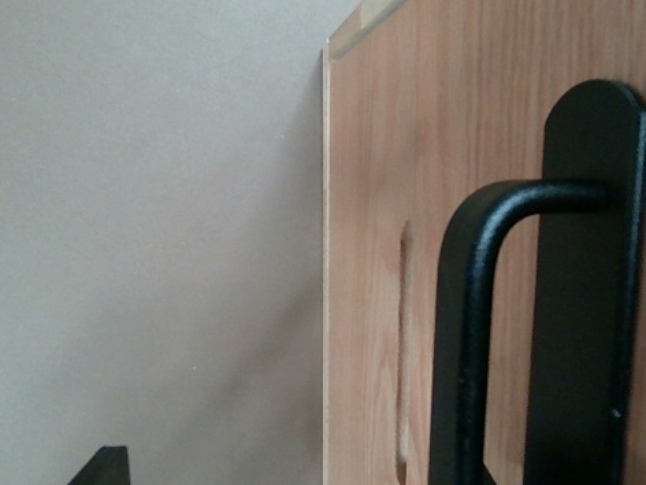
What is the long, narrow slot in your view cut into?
The slot is in the light brown panel with a wood grain.
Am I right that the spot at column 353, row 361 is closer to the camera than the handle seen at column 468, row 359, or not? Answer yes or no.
no
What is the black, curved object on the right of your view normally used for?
It is normally gripped to pull or move the thing it is attached to.
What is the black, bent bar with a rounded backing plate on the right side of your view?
A black handle
